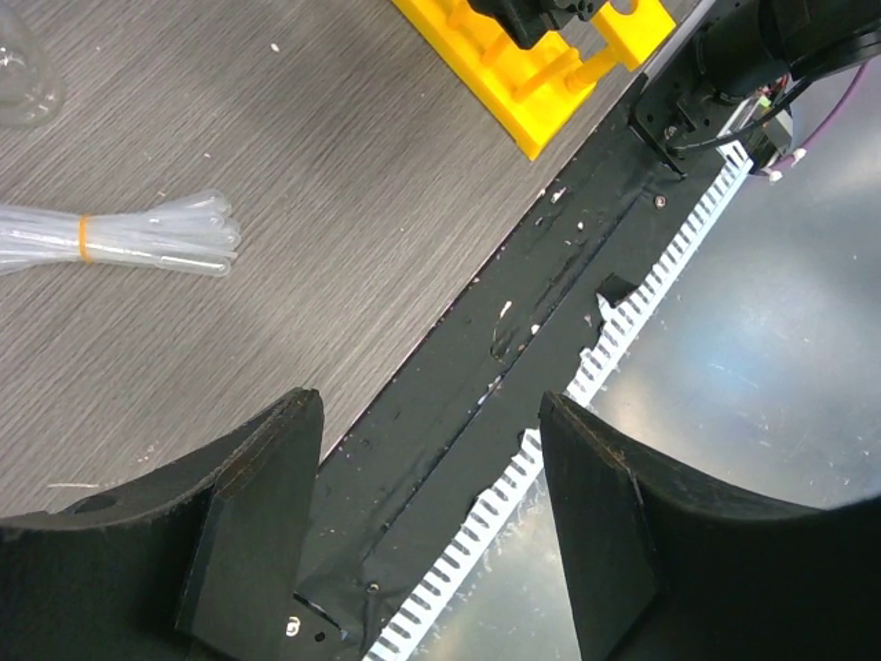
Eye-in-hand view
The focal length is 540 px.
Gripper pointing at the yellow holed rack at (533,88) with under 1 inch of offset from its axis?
no

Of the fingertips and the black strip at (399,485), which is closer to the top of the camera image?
The fingertips are closer to the top edge than the black strip at (399,485).

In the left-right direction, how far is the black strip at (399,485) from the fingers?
Just about 0.9 inches to the left.

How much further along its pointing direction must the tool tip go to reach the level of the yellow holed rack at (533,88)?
Close to 10.9 inches.

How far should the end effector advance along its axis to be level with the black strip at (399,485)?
About 2.7 inches along the axis.

